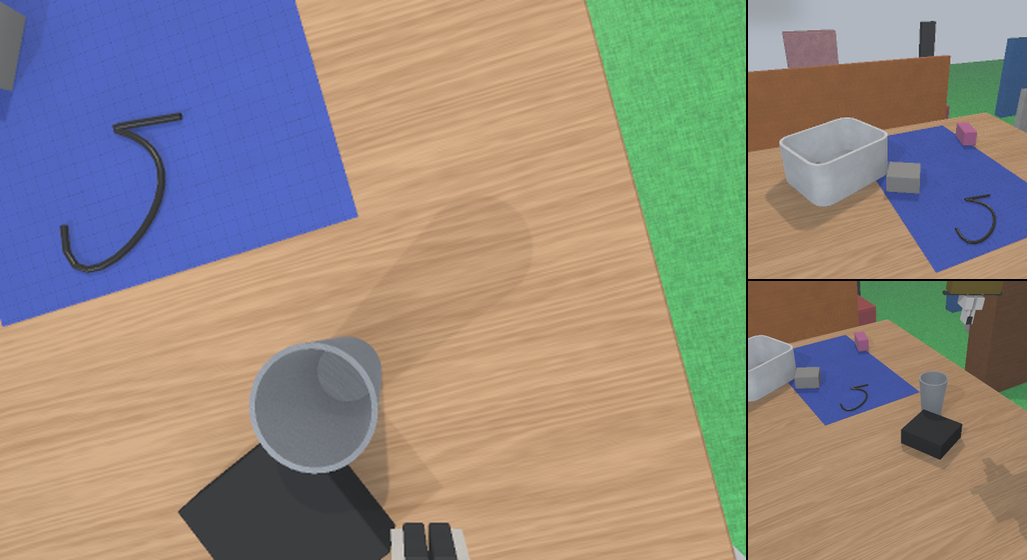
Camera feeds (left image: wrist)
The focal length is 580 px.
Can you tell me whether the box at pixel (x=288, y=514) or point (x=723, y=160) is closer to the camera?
Pretty sure it's the box at pixel (x=288, y=514).
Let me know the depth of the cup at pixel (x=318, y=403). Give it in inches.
It's roughly 14.4 in from the lens.
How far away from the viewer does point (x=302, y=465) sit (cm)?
Close to 28.9 cm.
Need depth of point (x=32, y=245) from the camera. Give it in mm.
Its depth is about 415 mm.
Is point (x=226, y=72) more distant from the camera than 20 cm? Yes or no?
yes
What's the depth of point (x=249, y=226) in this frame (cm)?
It's roughly 39.3 cm from the lens.
